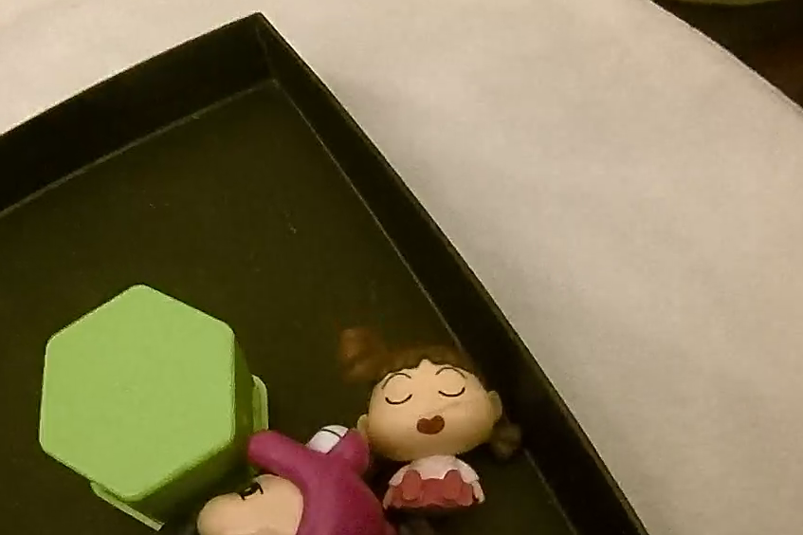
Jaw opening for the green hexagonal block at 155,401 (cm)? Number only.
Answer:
5.2
